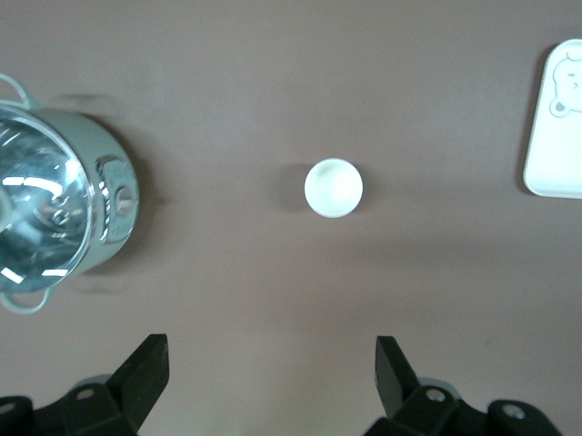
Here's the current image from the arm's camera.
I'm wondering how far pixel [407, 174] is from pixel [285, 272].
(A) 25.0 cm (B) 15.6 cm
(A) 25.0 cm
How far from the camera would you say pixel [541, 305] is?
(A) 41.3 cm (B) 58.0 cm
(B) 58.0 cm
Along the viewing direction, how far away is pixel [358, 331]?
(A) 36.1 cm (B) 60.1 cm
(B) 60.1 cm
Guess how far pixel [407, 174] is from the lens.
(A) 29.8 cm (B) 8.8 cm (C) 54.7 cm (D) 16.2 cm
(C) 54.7 cm
